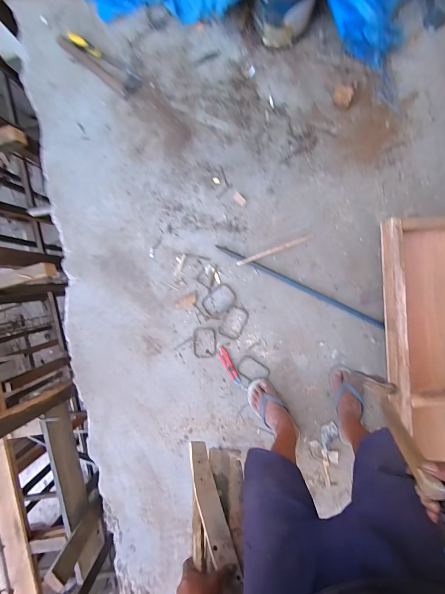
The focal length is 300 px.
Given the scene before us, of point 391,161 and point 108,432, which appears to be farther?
point 108,432

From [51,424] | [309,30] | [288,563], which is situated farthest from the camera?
[51,424]

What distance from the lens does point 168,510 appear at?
3.879ft

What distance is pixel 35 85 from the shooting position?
1107mm

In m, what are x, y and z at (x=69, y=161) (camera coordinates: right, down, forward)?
(-0.575, -0.509, 1.128)

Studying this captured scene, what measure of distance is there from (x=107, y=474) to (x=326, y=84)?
66.01 inches

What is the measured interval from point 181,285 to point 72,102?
2.558 ft

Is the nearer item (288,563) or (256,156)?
(288,563)

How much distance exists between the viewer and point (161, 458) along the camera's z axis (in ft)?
3.88

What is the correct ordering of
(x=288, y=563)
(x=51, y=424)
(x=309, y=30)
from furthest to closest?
(x=51, y=424)
(x=309, y=30)
(x=288, y=563)

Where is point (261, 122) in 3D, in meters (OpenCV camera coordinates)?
(0.137, -0.621, 1.066)

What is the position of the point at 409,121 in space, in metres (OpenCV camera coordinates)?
(0.641, -0.601, 1.026)

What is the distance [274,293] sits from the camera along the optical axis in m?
1.10

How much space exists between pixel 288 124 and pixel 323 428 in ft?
3.67

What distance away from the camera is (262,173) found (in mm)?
1082

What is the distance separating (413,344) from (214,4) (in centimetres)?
135.5

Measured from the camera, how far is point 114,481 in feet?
3.94

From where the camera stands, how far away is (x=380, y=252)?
1.04 metres

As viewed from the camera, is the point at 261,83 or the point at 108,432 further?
the point at 108,432

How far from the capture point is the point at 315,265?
1088 millimetres

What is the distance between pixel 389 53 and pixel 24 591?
2.38 meters

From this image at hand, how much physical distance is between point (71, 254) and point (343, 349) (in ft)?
3.58

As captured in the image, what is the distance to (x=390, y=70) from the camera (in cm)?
101.6
